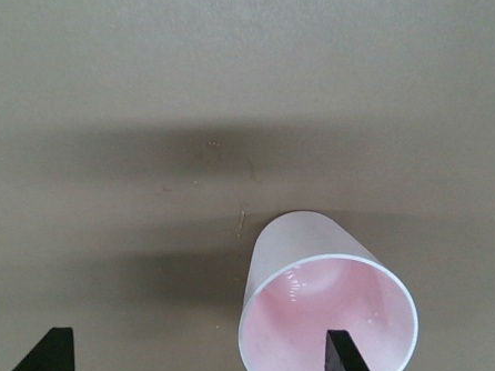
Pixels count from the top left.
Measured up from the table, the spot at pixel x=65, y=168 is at 0.0 cm.
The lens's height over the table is 23.8 cm.
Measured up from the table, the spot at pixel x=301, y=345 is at 4.6 cm.
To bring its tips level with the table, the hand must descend 9.6 cm.
